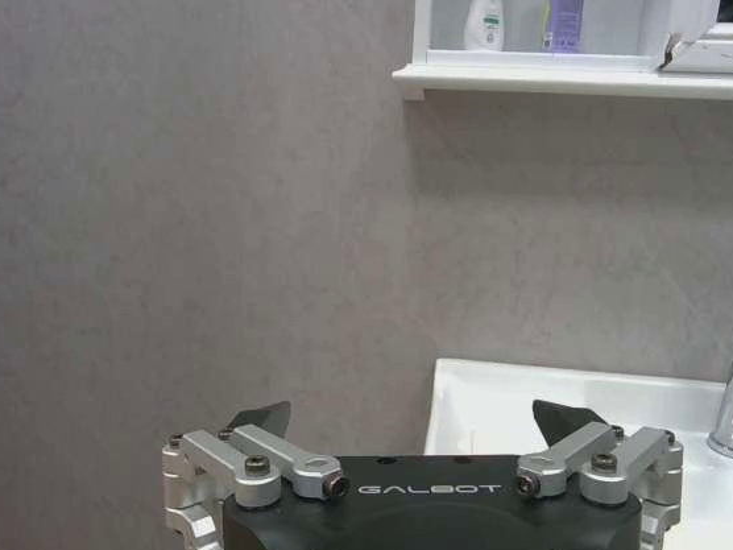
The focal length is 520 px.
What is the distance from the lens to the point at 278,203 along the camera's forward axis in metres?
0.765

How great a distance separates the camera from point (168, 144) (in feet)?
2.542

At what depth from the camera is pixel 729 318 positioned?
0.689 meters

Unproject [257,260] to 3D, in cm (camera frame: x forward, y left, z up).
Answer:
(78.5, 16.1, 2.1)

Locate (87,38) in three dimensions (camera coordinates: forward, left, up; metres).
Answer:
(0.766, 0.398, 0.337)

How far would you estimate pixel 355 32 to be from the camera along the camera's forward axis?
706 millimetres

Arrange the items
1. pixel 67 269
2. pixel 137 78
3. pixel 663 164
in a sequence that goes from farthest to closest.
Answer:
pixel 67 269 > pixel 137 78 > pixel 663 164

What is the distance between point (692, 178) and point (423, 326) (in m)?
0.410

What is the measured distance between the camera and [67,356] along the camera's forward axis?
0.869 m

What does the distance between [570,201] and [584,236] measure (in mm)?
53

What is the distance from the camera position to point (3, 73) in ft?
2.610

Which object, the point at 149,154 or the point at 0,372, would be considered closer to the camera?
the point at 149,154

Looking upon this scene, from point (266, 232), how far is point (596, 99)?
487 millimetres

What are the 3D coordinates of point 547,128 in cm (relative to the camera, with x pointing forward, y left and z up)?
(68.5, -24.1, 19.4)

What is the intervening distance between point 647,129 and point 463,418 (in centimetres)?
45.1

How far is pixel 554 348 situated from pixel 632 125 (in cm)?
31.7

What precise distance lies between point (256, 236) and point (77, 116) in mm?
320

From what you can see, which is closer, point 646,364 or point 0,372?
point 646,364

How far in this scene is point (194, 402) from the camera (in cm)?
84.7

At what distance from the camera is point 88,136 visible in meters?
0.792

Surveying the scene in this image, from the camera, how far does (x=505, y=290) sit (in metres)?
0.732

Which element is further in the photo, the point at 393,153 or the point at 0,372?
the point at 0,372

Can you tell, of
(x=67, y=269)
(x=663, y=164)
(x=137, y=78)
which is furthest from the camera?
(x=67, y=269)
